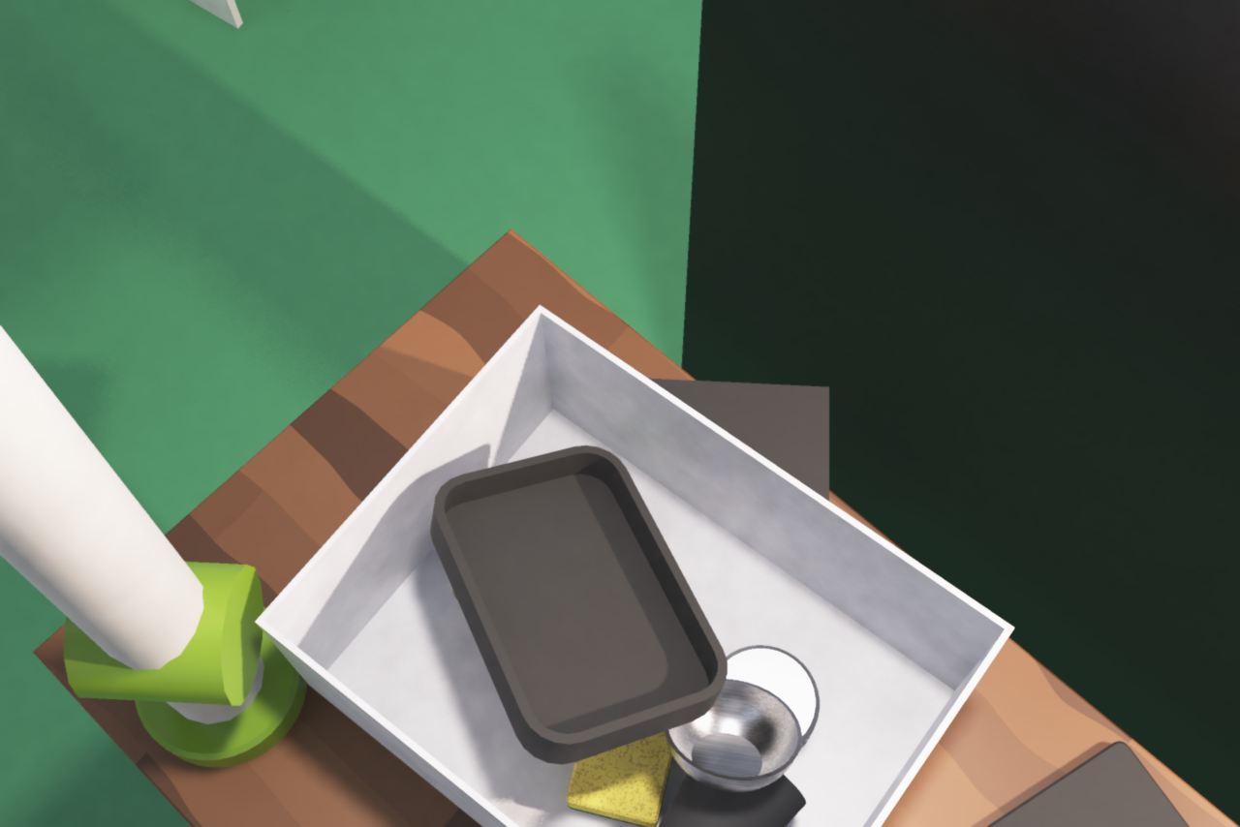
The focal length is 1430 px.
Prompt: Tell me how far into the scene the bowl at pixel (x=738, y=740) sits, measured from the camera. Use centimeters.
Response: 99.2cm

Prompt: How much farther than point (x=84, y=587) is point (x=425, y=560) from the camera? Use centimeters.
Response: 35.1cm

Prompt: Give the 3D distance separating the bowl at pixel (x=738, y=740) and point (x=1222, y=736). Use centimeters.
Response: 82.8cm

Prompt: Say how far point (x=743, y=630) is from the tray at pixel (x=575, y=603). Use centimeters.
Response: 17.4cm

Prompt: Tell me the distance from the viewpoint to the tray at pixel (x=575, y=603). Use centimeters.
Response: 99.8cm

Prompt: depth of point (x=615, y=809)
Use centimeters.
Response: 102.6cm

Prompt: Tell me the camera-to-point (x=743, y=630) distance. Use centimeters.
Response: 111.2cm

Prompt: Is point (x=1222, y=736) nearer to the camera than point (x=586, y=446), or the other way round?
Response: Point (x=586, y=446)

